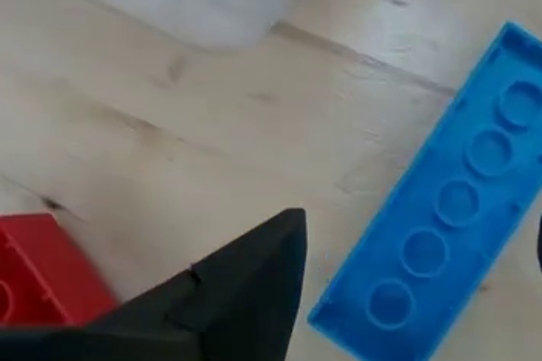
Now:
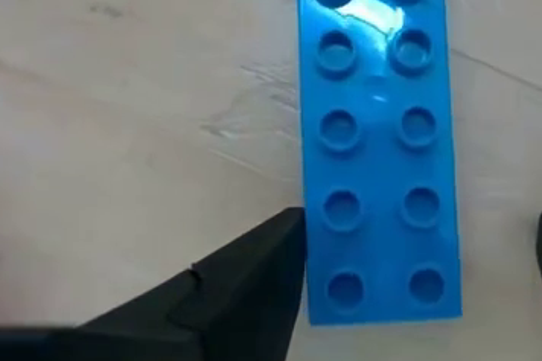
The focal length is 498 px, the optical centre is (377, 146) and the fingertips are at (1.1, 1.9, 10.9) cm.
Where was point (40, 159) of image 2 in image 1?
[215, 210]
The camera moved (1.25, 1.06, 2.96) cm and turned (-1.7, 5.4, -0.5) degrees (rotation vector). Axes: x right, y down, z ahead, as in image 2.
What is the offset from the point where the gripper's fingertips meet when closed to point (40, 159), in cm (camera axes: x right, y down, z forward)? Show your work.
In image 1: (215, 210)
Lens distortion: small
Corrected for the turn = (215, 210) rotated by (1.7, -5.4, 0.5) degrees = (161, 195)
Disparity in x = 161 - 40 = 121 px
Pixels from centre = 161 - 377 = -216 px
Depth = (focal length * move right - pixels from centre * move ahead) / disparity = (498 * 1.25 - (-216) * 2.96) / 121 = (622.5 - (-639.36)) / 121 = 1261.86 / 121 = 10.4 cm
Right of the camera = (x - centre x) * depth / focal length = (40 - 377) * 10.4 / 498 = -7.0 cm
Down from the camera = (y - centre y) * depth / focal length = (159 - 146) * 10.4 / 498 = 0.3 cm
Offset = (right, down, depth) - fingertips = (-7.0, 0.3, 10.4) - (1.1, 1.9, 10.9) = (-8.1, -1.6, -0.5) cm
Between the fingers? no
